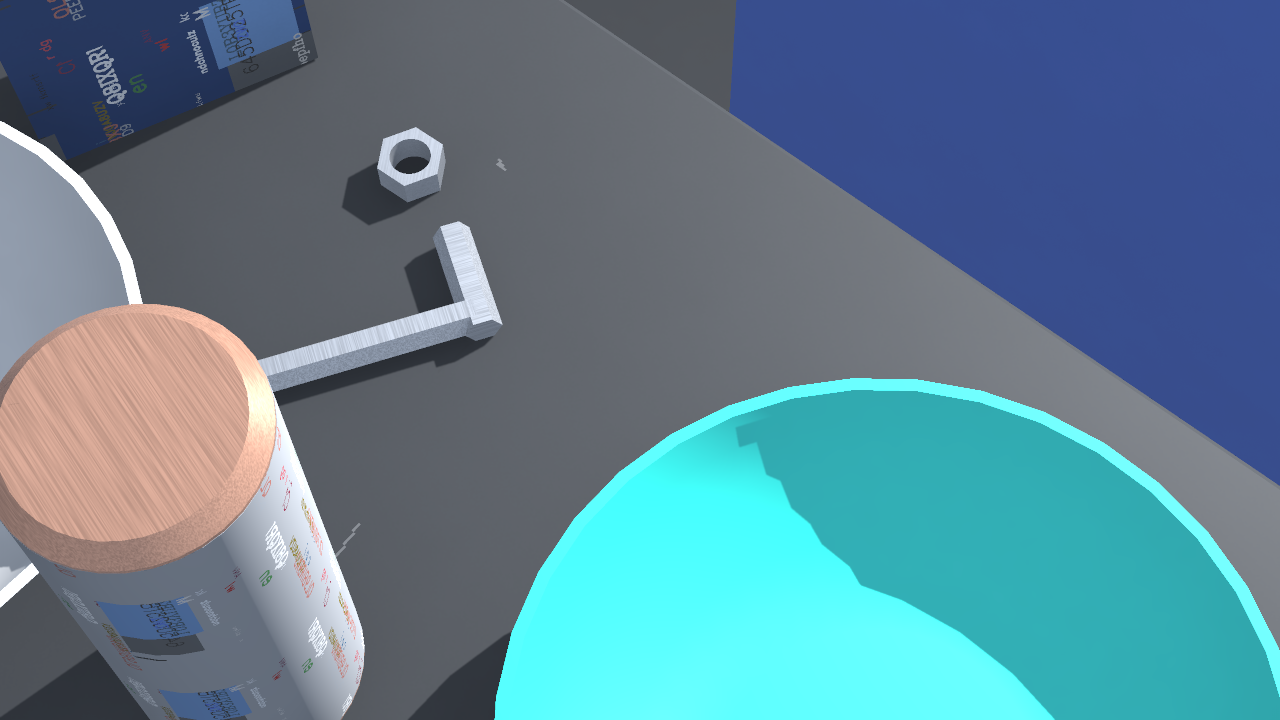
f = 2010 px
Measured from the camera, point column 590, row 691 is eighteen inches away.
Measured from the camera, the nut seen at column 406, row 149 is twenty-one inches away.
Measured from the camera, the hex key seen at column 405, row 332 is twenty inches away.
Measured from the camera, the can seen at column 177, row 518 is fourteen inches away.
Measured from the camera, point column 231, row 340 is fourteen inches away.
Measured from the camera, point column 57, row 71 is twenty inches away.
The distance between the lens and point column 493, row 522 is nineteen inches.
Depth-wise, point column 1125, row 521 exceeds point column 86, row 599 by four inches.
